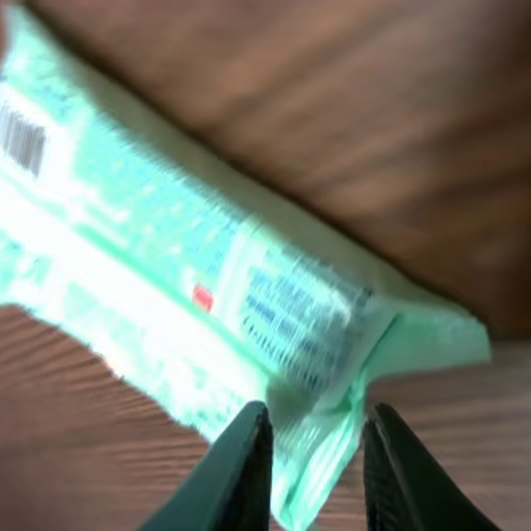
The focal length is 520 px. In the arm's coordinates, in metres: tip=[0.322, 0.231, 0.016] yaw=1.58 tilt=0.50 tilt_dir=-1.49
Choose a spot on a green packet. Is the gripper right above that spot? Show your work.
Green packet: at (235, 307)
Where the gripper would land: (338, 397)
Gap right in the image ≈ -0.024 m
Gap up in the image ≈ 0.013 m
Image right, in the arm's axes = (cos(yaw), sin(yaw)) = (cos(1.58), sin(1.58)) = (-0.009, 1.000)
Image up, in the arm's axes = (-sin(yaw), cos(yaw)) = (-1.000, -0.009)
Move = gap right × image right + gap up × image up = -0.024 × (-0.009, 1.000) + 0.013 × (-1.000, -0.009) = (-0.013, -0.024) m
New position = tip + move = (0.322, 0.231) + (-0.013, -0.024) = (0.309, 0.207) m
Distance to move = √((-0.013)² + (-0.024)²) = 0.027 m
Lined up (within 0.02 m)? 0.027 ≥ 0.02, so no
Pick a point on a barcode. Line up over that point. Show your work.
Barcode: at (16, 133)
Where the gripper would land: (338, 397)
Gap right in the image ≈ -0.087 m
Gap up in the image ≈ 0.041 m
Image right, in the arm's axes = (cos(yaw), sin(yaw)) = (cos(1.58), sin(1.58)) = (-0.009, 1.000)
Image up, in the arm's axes = (-sin(yaw), cos(yaw)) = (-1.000, -0.009)
Move = gap right × image right + gap up × image up = -0.087 × (-0.009, 1.000) + 0.041 × (-1.000, -0.009) = (-0.040, -0.087) m
New position = tip + move = (0.322, 0.231) + (-0.040, -0.087) = (0.282, 0.144) m
Distance to move = √((-0.040)² + (-0.087)²) = 0.096 m
Lined up before moving (within 0.02 m)? 0.096 ≥ 0.02, so no
